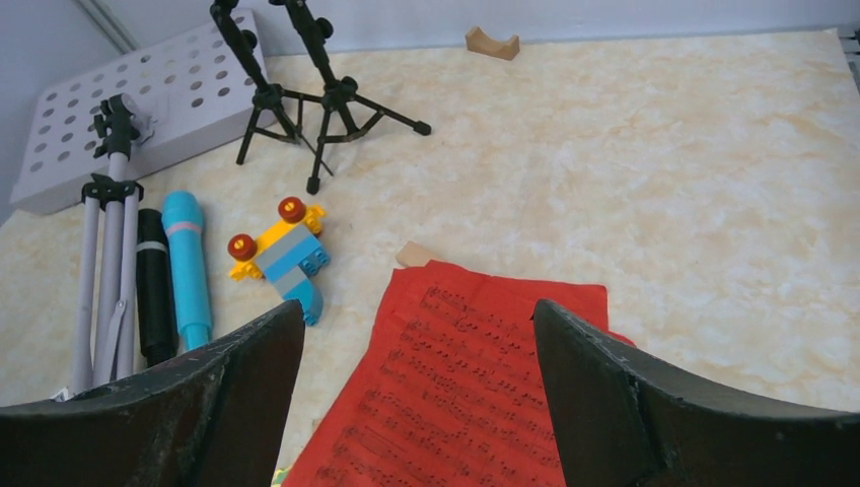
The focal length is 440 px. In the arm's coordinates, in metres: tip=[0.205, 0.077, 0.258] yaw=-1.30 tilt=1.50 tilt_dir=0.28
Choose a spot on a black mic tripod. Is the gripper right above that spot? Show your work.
Black mic tripod: at (314, 30)
Going straight down, the gripper lands at: (490, 454)
Error right in the image ≈ -0.134 m
Error up in the image ≈ 0.383 m
Image right, in the arm's axes = (cos(yaw), sin(yaw)) = (cos(-1.30), sin(-1.30)) = (0.267, -0.964)
Image up, in the arm's axes = (-sin(yaw), cos(yaw)) = (0.964, 0.267)
Move = error right × image right + error up × image up = -0.134 × (0.267, -0.964) + 0.383 × (0.964, 0.267) = (0.333, 0.231) m
New position = tip + move = (0.205, 0.077) + (0.333, 0.231) = (0.538, 0.308) m
Distance to move = √(0.333² + 0.231²) = 0.405 m
Lined up (within 0.02 m)? 0.405 ≥ 0.02, so no
